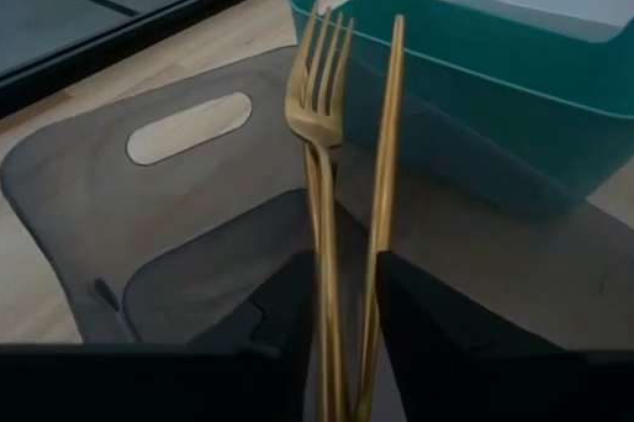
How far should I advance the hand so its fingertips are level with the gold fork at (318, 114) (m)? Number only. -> 0.059
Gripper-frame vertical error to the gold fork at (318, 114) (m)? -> up by 0.035
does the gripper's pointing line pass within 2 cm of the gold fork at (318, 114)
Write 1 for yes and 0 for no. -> 0
